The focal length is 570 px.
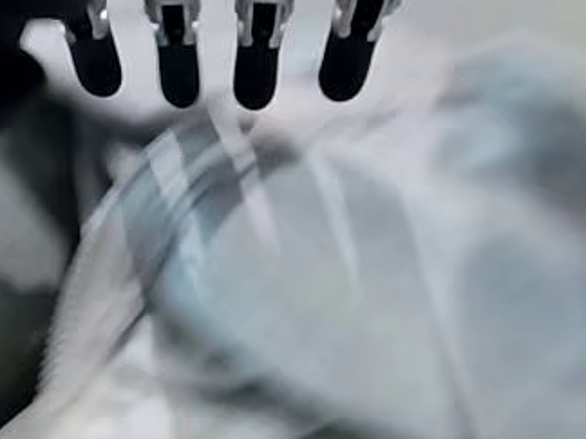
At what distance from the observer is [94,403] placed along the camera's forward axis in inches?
7.30

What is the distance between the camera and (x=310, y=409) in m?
0.193

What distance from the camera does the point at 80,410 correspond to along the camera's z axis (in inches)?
7.20

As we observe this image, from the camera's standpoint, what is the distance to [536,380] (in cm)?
20.9

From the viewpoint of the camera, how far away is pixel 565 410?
0.674 feet

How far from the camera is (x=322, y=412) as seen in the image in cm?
19.3
